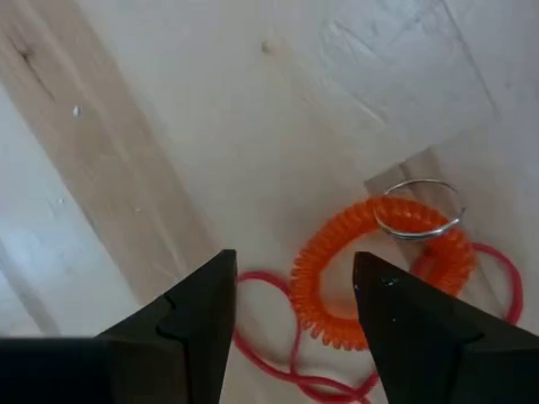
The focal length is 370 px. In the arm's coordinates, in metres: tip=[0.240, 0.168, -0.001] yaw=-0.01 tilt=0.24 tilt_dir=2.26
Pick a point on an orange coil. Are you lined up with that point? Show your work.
Orange coil: pixel (344, 229)
Going straight down, the gripper lands at: (297, 259)
Offset right in the picture ≈ 0.014 m
Offset up in the picture ≈ 0.010 m
Picture right, in the arm's axes = (cos(yaw), sin(yaw)) = (cos(-0.01), sin(-0.01)) = (1.000, -0.010)
Picture up, in the arm's axes = (-sin(yaw), cos(yaw)) = (0.010, 1.000)
Move = offset right × picture right + offset up × picture up = 0.014 × (1.000, -0.010) + 0.010 × (0.010, 1.000) = (0.014, 0.010) m
New position = tip + move = (0.240, 0.168) + (0.014, 0.010) = (0.254, 0.178) m
Distance to move = √(0.014² + 0.010²) = 0.017 m
Lined up (within 0.02 m)? 0.017 < 0.02, so yes
